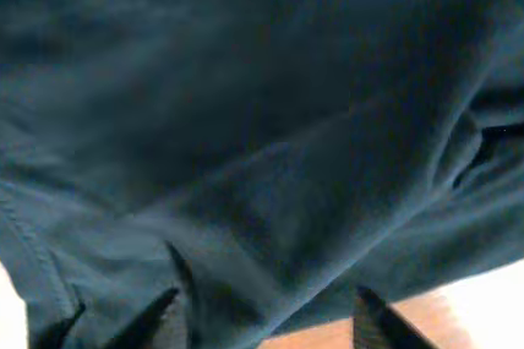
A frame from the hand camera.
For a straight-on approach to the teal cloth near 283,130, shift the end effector 0.5 centimetres to the right and 1.9 centimetres up.
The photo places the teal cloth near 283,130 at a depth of 14.8 centimetres.
